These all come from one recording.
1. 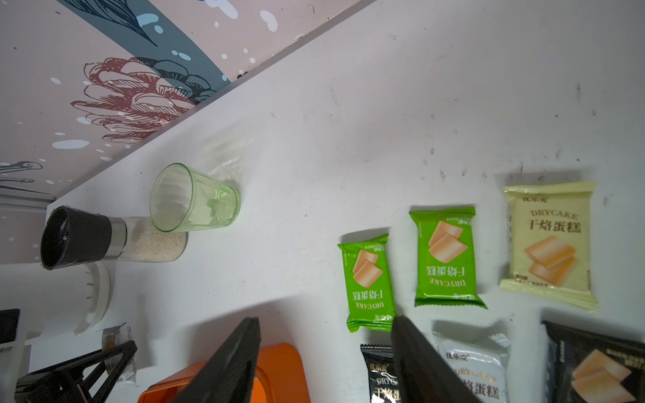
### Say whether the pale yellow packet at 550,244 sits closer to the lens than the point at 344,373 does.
Yes

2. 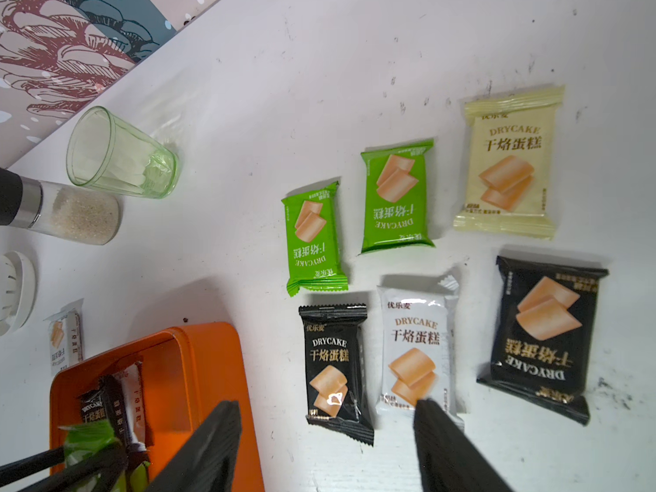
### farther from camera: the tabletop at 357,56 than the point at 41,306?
No

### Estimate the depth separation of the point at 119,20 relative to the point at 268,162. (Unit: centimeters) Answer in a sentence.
The point at 119,20 is farther by 9.7 cm.

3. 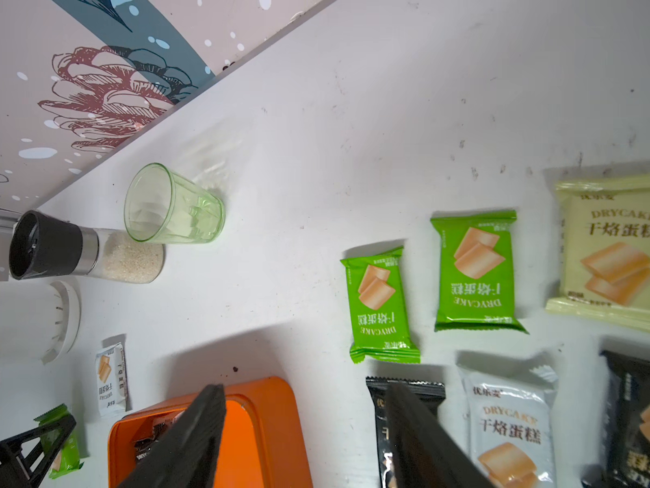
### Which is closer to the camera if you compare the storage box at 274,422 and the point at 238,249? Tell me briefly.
the storage box at 274,422

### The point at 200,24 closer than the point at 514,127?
No

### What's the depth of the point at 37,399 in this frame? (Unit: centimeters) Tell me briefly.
Somewhere near 40.6 cm.

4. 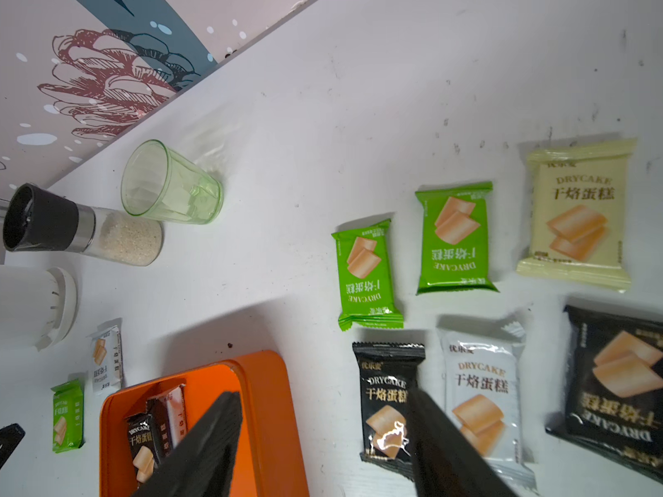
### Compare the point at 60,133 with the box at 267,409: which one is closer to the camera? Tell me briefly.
the box at 267,409

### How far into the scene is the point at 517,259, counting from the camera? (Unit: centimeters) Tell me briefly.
Estimated at 20.4 cm.

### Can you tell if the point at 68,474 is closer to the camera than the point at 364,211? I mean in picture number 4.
No

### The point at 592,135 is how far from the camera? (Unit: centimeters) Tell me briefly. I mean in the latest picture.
About 19.8 cm.

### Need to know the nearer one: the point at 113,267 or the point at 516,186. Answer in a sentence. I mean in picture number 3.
The closer one is the point at 516,186.

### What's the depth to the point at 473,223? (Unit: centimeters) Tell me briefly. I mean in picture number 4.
Roughly 20.4 cm from the viewpoint.

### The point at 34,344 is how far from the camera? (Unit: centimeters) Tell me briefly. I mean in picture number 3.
Somewhere near 34.5 cm.

